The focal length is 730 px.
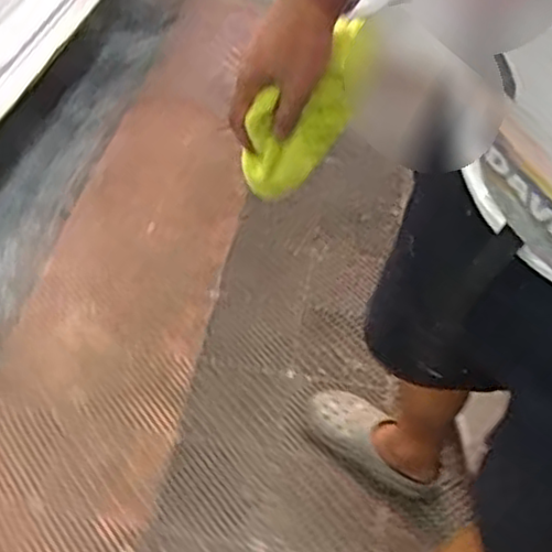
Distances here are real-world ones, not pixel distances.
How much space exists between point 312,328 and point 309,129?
0.93m

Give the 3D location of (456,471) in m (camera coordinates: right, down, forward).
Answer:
(0.330, 0.356, 1.313)

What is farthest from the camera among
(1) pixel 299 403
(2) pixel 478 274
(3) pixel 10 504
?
(1) pixel 299 403

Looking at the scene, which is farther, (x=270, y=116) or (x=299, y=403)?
(x=299, y=403)

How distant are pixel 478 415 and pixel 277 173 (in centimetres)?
58.1

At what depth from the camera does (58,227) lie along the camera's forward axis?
180.7 centimetres

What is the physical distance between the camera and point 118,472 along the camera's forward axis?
4.335 feet

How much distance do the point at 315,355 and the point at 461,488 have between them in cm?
42.2

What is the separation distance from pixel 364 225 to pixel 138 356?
64.9 centimetres

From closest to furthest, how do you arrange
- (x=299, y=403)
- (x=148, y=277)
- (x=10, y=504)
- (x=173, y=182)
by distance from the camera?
(x=10, y=504) < (x=299, y=403) < (x=148, y=277) < (x=173, y=182)

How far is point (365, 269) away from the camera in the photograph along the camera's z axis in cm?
173.2

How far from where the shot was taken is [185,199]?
1917 mm

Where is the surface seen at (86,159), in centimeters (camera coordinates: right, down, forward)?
(-51.2, -30.6, 203.1)

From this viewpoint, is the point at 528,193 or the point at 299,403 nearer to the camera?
the point at 528,193

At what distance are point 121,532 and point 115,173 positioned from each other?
105.2cm

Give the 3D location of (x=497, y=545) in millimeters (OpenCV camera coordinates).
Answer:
(238, 289, 762)

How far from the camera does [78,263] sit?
1.71 m

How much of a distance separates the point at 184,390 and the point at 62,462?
0.29m

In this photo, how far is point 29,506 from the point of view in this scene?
1228 millimetres

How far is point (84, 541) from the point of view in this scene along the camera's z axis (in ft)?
3.95

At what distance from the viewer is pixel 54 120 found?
7.076ft

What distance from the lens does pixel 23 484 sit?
1.25 metres

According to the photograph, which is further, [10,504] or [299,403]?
[299,403]
